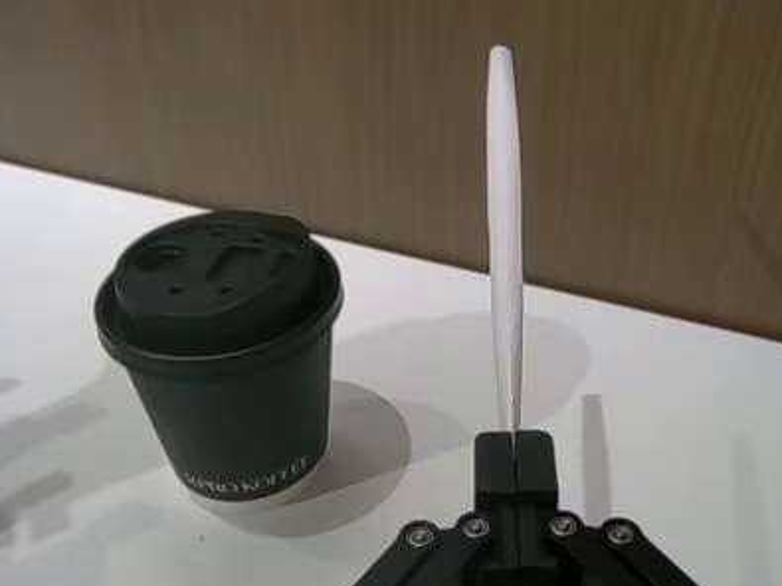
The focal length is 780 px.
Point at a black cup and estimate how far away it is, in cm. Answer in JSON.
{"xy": [218, 305], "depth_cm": 26.1}
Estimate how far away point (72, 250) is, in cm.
48.3
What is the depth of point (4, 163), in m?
0.58
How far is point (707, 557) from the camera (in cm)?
31.0
